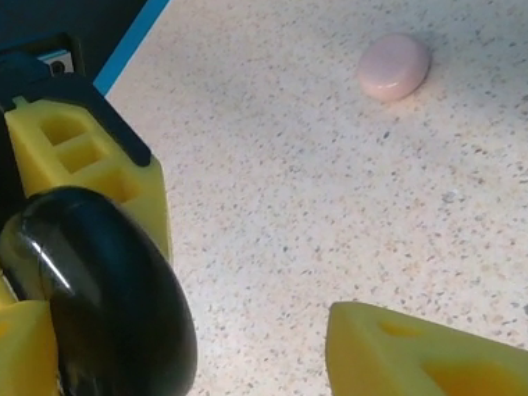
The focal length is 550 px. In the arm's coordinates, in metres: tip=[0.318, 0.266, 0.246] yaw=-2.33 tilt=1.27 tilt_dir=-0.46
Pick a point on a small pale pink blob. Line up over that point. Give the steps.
Small pale pink blob: pixel (393, 68)
Spot straight below the gripper: below the picture
Gap right in the picture: about -0.012 m
Gap up in the picture: about 0.226 m
Picture right, in the arm's axes = (cos(yaw), sin(yaw)) = (cos(-2.33), sin(-2.33)) = (-0.688, -0.725)
Picture up, in the arm's axes = (-sin(yaw), cos(yaw)) = (0.725, -0.688)
Move = gap right * picture right + gap up * picture up = -0.012 * (-0.688, -0.725) + 0.226 * (0.725, -0.688) = (0.172, -0.147) m
Goal = tip + move = (0.318, 0.266) + (0.172, -0.147) = (0.490, 0.119) m
Length of the move = sqrt(0.172^2 + (-0.147)^2) = 0.226 m
Already lined up (within 0.02 m)? 0.226 >= 0.02, so no
